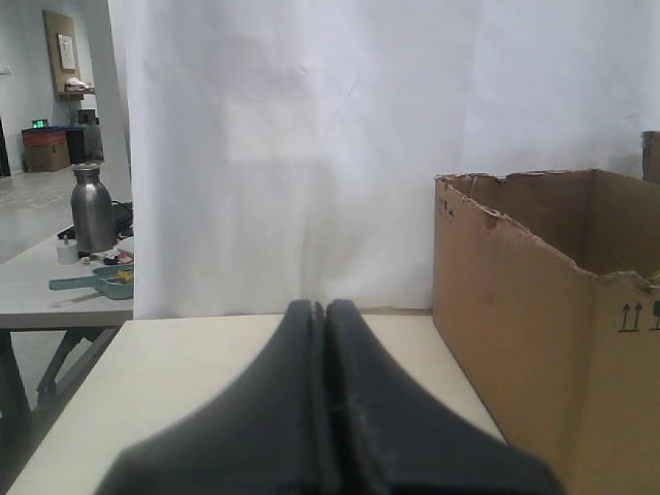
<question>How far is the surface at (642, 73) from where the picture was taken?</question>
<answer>62.0 centimetres</answer>
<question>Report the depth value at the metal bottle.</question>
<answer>98.0 centimetres</answer>
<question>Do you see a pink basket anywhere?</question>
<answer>no</answer>
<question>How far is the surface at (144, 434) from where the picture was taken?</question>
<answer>46.0 centimetres</answer>
